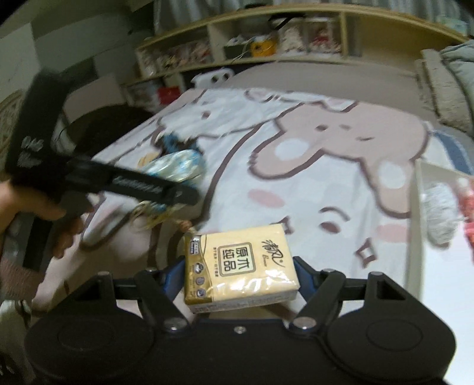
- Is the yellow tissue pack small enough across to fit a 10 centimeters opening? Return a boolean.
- true
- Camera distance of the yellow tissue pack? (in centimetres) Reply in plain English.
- I'd say 11.7 centimeters.
